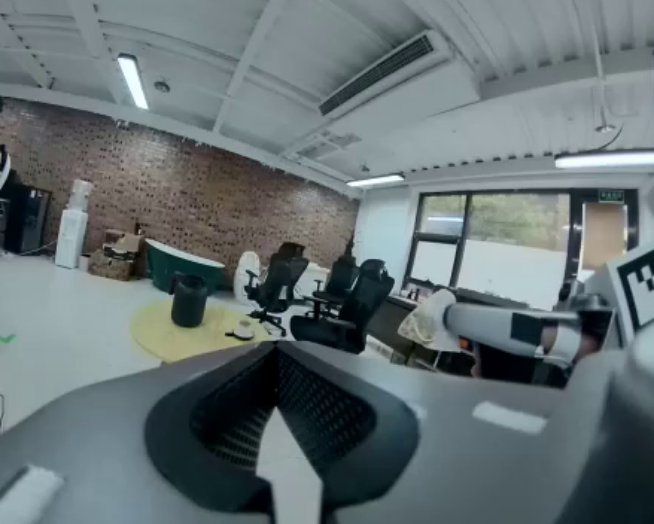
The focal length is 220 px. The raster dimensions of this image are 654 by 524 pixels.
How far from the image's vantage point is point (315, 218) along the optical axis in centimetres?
464.7

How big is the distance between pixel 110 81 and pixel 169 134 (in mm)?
1270

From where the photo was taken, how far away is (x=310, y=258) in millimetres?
4750

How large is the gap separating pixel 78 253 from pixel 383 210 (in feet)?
18.22

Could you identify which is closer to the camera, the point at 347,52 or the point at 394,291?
the point at 347,52

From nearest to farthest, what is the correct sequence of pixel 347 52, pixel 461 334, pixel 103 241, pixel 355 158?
pixel 461 334 < pixel 347 52 < pixel 103 241 < pixel 355 158

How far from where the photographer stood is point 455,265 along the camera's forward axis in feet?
12.01

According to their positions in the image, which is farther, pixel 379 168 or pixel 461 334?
pixel 379 168

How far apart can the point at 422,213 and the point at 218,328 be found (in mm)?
4309

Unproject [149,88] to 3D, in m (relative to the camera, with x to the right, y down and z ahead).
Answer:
(-2.483, -2.534, 2.049)

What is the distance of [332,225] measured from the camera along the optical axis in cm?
494.4

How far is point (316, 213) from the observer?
465.5cm

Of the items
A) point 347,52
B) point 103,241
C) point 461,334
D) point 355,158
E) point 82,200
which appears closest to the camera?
point 461,334

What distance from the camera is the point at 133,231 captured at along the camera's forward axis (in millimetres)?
2697

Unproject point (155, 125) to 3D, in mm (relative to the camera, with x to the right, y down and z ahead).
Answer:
(-2705, -2209, 2567)

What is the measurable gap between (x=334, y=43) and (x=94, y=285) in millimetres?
3870

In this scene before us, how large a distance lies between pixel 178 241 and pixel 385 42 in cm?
379.2

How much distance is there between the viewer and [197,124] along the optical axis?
297.4cm

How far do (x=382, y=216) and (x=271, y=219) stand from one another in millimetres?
2298

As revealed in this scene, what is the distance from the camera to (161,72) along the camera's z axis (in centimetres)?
176.8

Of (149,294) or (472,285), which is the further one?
(472,285)

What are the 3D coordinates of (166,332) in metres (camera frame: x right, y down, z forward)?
(-0.576, 0.278, 0.682)

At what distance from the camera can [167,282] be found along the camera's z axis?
8.861 feet
